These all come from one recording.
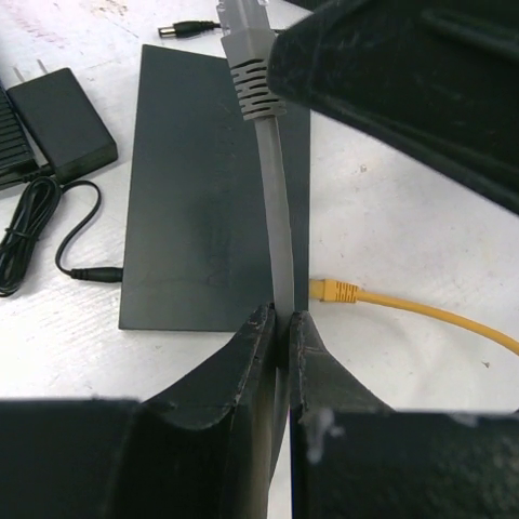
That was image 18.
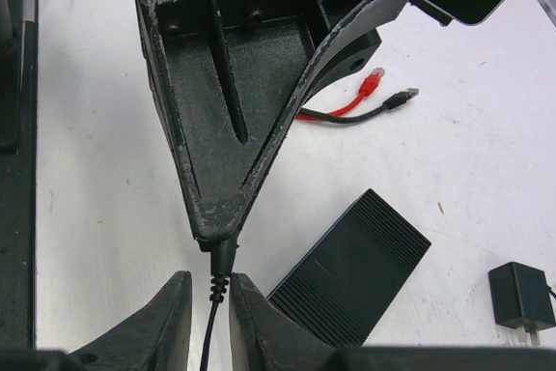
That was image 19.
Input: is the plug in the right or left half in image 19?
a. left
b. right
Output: b. right
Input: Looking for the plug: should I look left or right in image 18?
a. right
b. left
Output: b. left
